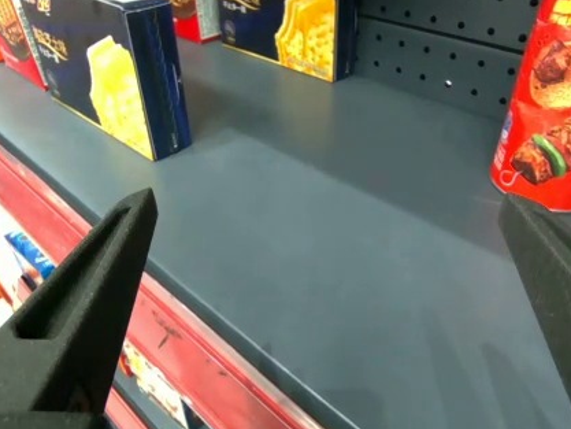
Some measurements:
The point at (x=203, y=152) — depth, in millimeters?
368mm.
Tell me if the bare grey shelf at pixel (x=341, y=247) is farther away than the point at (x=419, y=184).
no
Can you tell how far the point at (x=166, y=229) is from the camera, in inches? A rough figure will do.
It's about 12in away.
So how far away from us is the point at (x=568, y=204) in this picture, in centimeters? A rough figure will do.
Roughly 31cm from the viewpoint.
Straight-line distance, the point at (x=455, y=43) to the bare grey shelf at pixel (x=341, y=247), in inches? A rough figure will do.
My estimate is 11in.
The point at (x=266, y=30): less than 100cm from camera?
yes
